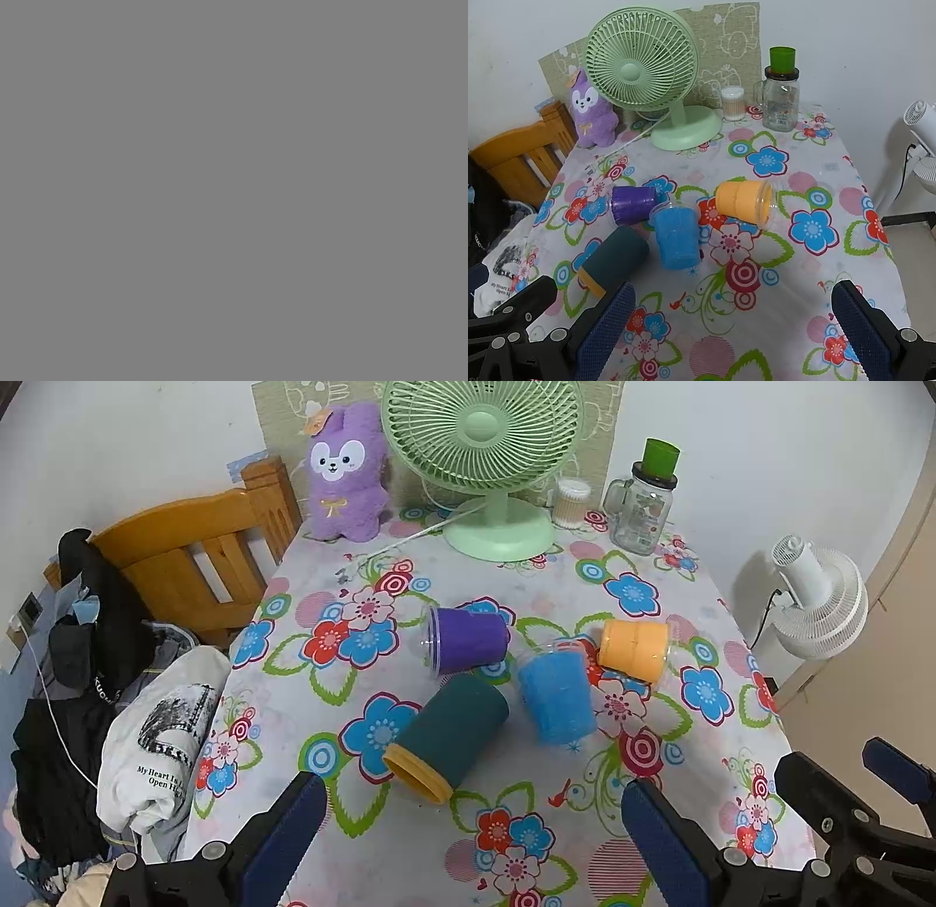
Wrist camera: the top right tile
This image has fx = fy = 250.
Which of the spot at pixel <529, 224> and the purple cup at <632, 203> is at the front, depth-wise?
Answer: purple cup at <632, 203>
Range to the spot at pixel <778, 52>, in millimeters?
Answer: 405
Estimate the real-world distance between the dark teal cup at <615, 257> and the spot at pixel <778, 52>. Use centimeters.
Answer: 45.5
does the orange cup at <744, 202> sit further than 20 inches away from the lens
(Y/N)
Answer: N.
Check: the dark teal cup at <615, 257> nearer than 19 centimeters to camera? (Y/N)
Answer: N.
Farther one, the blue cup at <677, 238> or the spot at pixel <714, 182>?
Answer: spot at pixel <714, 182>
